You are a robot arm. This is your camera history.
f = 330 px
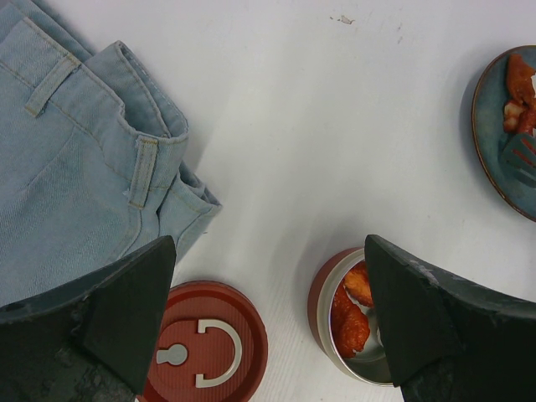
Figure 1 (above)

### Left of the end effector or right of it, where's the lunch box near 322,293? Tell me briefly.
It's right for the lunch box near 322,293.

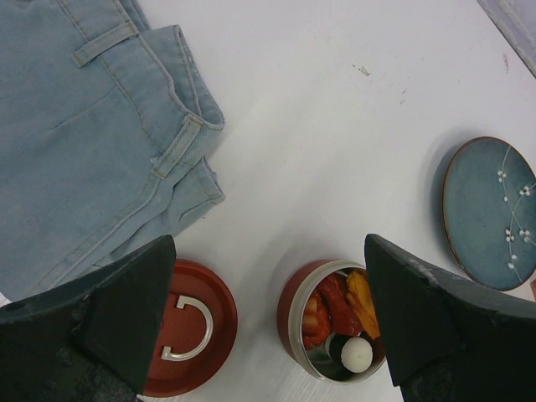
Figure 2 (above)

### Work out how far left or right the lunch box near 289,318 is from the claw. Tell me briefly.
About 17 mm to the right, I think.

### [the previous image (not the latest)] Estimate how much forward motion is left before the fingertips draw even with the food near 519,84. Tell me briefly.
248 mm more.

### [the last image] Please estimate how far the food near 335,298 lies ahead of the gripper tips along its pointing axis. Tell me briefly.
That'd be 48 mm.

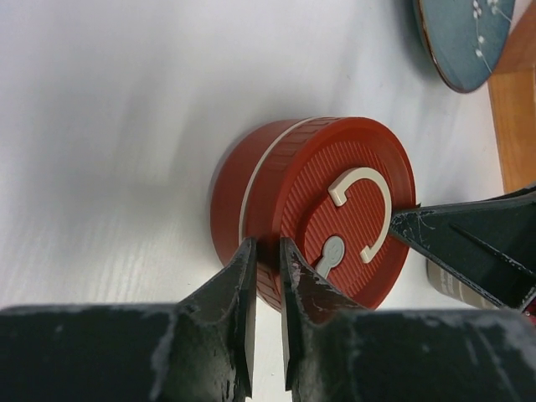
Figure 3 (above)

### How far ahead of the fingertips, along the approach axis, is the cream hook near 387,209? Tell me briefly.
About 36 mm, forward only.

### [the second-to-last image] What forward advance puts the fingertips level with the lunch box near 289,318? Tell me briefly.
Approximately 27 mm.

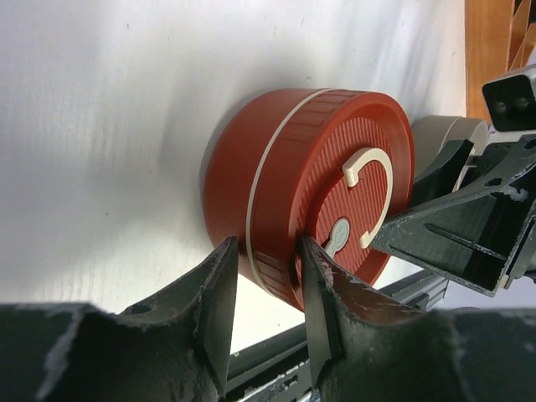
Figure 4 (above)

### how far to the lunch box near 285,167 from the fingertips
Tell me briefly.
approx 38 mm

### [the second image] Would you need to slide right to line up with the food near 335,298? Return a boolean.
True

